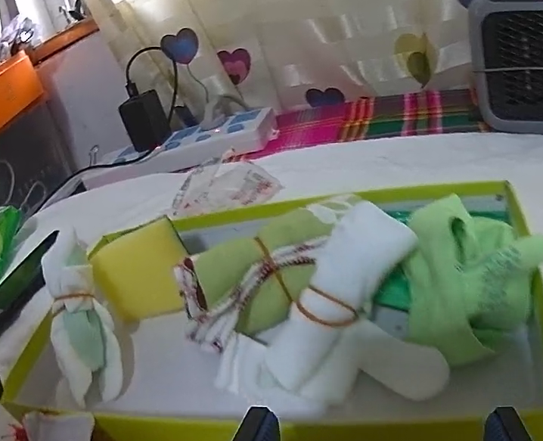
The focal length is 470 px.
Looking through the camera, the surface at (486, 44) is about 345 millimetres away.
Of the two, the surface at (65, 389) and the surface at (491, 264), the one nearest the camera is the surface at (491, 264).
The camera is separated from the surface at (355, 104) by 536 millimetres.
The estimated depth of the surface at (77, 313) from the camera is 239 millimetres.
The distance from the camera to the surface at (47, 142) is 671 millimetres.
